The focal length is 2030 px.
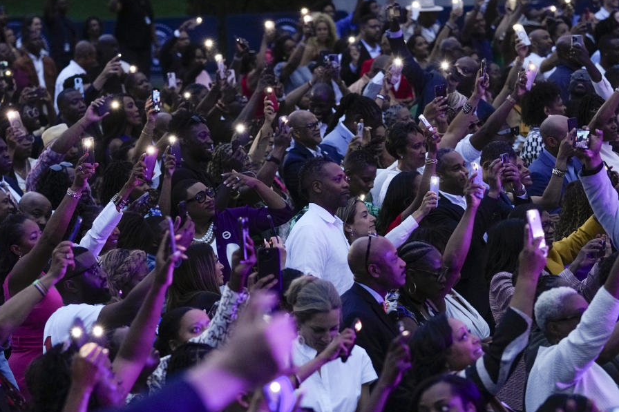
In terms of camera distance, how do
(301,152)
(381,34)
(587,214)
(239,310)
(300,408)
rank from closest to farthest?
(300,408), (239,310), (587,214), (301,152), (381,34)

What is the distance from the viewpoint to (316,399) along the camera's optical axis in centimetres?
896

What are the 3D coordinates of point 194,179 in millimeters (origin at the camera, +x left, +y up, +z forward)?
(869, 203, 15330)

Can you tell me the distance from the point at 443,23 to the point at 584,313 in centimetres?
2642

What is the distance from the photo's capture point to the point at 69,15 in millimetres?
53866

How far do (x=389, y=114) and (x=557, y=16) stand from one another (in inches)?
300

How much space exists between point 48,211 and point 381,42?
12485 mm

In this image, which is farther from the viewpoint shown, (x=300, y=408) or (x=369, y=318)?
(x=369, y=318)

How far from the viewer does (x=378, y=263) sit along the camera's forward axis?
10.3 m

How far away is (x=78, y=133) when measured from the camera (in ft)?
51.9

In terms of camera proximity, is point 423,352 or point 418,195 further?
point 418,195

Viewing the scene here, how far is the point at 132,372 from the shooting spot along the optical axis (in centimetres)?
796

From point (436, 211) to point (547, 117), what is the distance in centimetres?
298

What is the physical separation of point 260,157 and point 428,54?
940cm

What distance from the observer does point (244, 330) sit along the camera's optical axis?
4238 mm

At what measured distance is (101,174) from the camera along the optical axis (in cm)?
1749

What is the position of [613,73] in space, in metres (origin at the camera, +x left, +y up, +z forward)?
(-3.05, 1.33, 20.37)

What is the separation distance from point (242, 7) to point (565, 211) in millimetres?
29758

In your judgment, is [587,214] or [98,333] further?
[587,214]

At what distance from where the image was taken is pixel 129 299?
31.7 feet

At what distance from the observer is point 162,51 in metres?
29.3

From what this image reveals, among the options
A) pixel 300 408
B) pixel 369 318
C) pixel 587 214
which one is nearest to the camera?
pixel 300 408

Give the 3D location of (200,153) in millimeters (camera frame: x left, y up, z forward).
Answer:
(878, 421, 16284)
